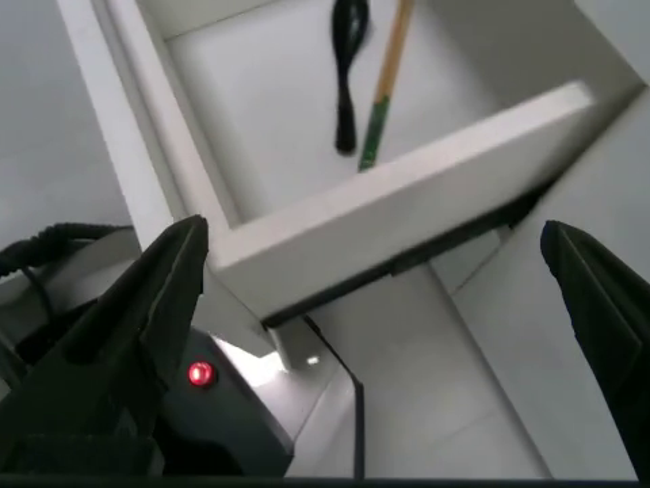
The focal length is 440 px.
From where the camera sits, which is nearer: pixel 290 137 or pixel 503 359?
pixel 290 137

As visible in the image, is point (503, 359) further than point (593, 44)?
Yes

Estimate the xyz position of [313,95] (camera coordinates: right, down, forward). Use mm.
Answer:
(-11, -147, 437)

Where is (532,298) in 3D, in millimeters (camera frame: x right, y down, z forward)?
(195, 51, 408)

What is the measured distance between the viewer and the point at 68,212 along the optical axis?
85.7 cm

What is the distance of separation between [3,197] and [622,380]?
1.054 meters

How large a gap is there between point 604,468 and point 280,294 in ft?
1.140

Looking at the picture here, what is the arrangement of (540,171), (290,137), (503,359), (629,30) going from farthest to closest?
1. (503,359)
2. (290,137)
3. (540,171)
4. (629,30)

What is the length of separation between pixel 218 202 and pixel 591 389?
13.89 inches

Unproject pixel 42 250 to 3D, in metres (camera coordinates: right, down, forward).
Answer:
(-0.343, 0.007, 0.553)

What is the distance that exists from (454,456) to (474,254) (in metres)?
0.323

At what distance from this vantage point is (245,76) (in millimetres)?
450

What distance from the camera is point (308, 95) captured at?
43.8 cm

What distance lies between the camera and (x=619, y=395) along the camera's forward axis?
8.7 cm

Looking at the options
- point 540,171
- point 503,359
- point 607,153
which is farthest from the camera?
point 503,359

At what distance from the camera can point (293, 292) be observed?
1.070 feet

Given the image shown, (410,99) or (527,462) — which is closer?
(410,99)

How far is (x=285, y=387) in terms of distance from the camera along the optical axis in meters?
0.489

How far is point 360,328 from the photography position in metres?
0.689

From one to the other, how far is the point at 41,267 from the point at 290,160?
1.226 ft

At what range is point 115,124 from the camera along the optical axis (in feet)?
0.745

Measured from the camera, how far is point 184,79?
0.453 metres

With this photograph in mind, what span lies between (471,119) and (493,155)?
0.597ft
